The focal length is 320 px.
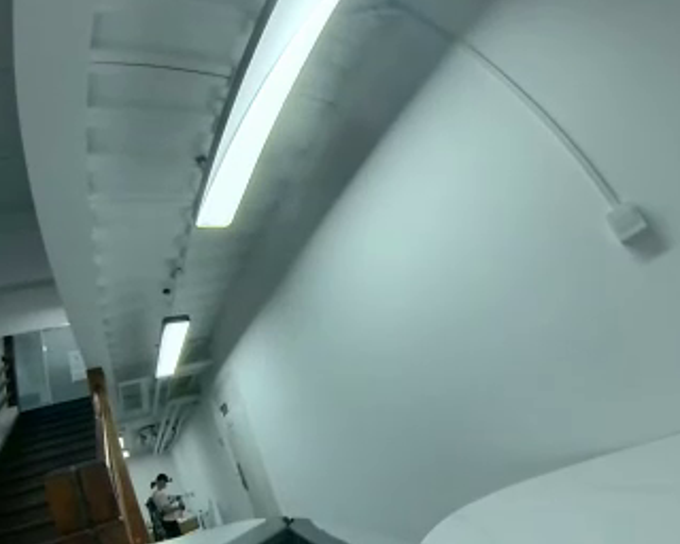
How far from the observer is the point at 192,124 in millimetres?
1375

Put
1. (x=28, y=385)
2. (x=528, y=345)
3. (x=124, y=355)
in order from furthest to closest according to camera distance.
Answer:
1. (x=28, y=385)
2. (x=124, y=355)
3. (x=528, y=345)

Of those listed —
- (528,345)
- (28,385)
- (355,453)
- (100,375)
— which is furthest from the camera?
(28,385)

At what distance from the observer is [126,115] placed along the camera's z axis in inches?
46.21

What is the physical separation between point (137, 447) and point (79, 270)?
4.345 m

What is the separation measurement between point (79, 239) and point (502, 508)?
6.397ft

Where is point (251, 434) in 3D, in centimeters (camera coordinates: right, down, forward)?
(-81.7, 148.9, 263.3)

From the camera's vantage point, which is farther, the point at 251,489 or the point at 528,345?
the point at 251,489

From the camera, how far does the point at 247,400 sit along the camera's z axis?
8.619 feet

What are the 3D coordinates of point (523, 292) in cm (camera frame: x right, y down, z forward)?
(59.8, 4.0, 100.3)

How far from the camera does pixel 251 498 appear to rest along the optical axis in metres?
2.831

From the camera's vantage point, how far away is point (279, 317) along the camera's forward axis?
2113mm

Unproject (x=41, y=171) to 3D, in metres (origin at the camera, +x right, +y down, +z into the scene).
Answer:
(-1.044, -0.448, 0.914)

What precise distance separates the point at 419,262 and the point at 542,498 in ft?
3.054

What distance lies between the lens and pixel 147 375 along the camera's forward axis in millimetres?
3068

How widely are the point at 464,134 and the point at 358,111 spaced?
1.859ft

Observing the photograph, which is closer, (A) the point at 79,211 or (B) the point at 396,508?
(A) the point at 79,211

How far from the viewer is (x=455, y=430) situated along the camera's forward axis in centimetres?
116.1

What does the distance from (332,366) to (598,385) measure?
1.261 m

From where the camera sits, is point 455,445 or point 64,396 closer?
point 455,445

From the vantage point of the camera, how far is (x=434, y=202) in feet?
4.113

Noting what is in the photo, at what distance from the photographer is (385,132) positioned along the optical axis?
4.622 feet

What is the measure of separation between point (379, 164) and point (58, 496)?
159.3 centimetres
